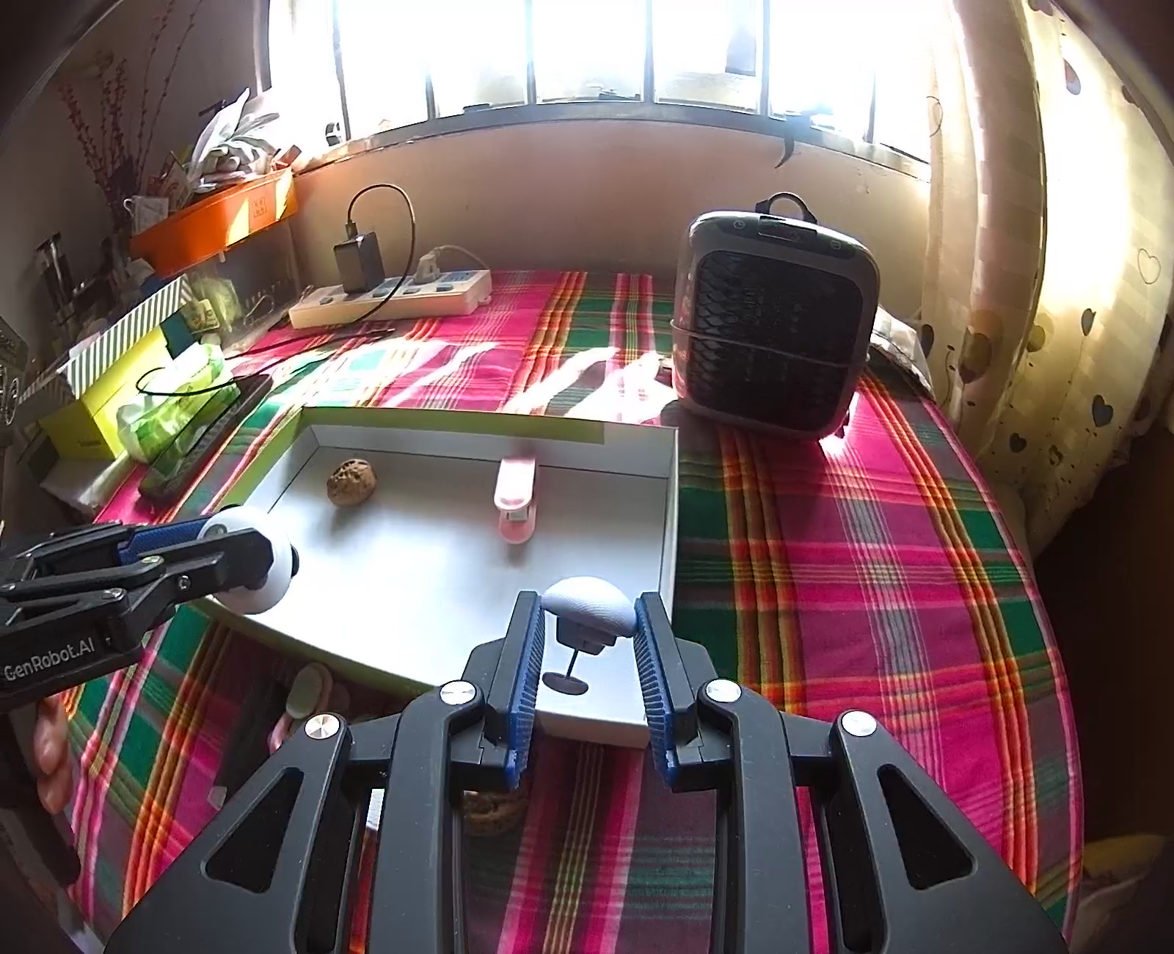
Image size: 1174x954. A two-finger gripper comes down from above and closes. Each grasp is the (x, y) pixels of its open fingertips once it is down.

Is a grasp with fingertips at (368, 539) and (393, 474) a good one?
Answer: No

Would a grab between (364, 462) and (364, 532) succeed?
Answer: Yes

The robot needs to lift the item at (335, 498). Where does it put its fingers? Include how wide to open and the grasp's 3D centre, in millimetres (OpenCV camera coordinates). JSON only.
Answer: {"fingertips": [[320, 517], [395, 476]], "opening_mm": 52, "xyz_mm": [-129, 2, 236]}

